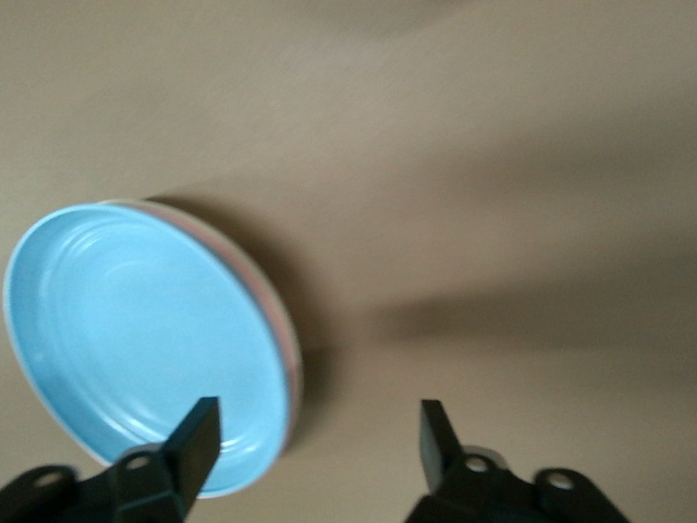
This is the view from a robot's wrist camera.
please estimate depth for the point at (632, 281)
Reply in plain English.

That's 8.1 inches.

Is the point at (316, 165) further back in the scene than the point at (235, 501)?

No.

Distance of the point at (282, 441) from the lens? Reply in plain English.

Maybe 9.3 inches.

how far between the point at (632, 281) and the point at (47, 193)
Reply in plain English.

13.9 inches

